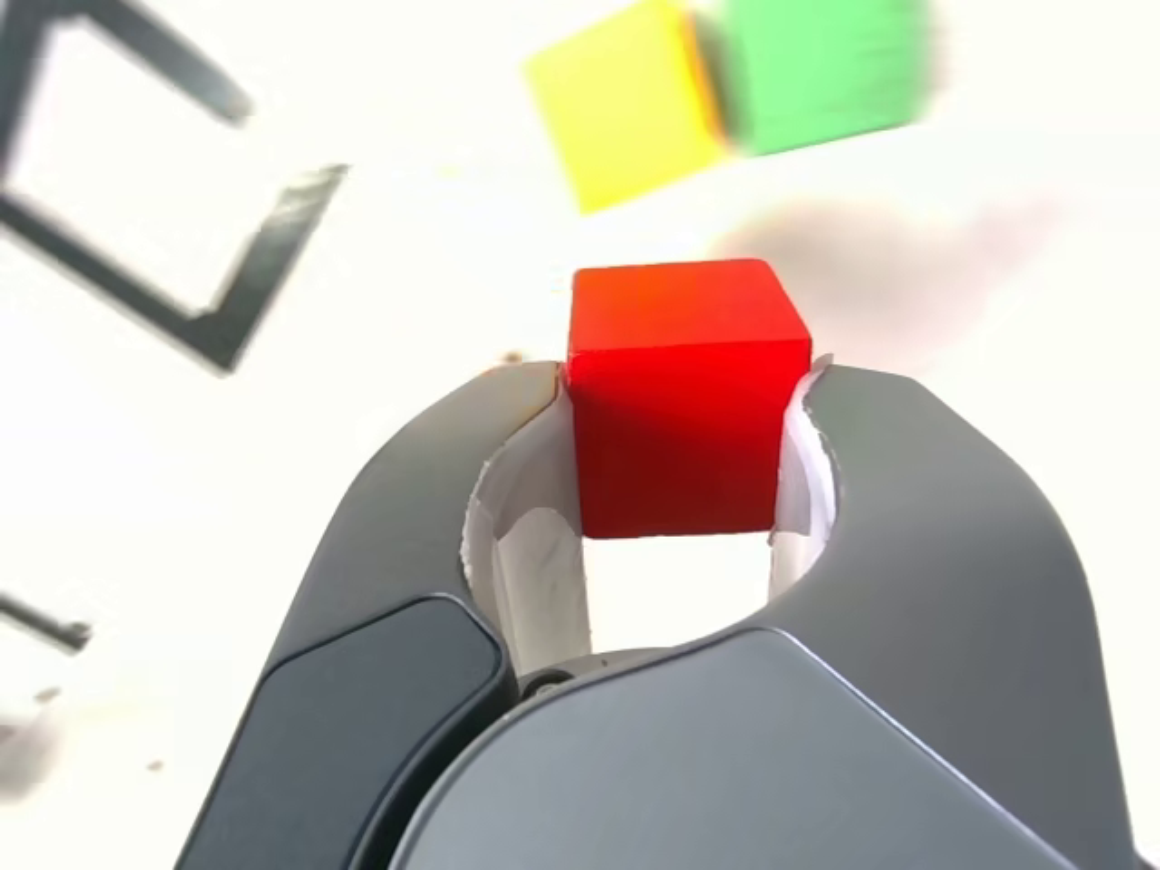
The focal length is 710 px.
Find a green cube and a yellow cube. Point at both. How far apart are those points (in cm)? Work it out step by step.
Green cube: pixel (820, 71), depth ~ 16.1 cm
Yellow cube: pixel (622, 91), depth ~ 16.6 cm
Gap across the image ~ 4.5 cm
Depth gap = 16.6 - 16.1 = 0.5 cm
Total distance = sqrt(gap across the image**2 + depth gap**2) = sqrt(4.5**2 + 0.5**2) = 4.5 cm
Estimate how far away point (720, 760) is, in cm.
5.3
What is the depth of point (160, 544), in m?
0.302
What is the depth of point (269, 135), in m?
0.216
